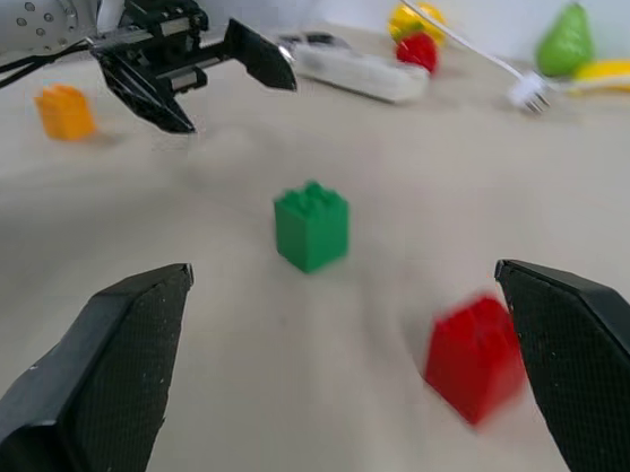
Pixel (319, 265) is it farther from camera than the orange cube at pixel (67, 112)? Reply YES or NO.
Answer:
NO
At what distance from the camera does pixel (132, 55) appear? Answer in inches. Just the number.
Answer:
10.9
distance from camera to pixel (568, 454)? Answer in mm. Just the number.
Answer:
73
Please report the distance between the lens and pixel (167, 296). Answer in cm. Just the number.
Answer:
8.8
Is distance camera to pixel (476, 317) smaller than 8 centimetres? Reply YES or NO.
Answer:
NO
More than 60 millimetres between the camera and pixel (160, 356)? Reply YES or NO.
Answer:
YES
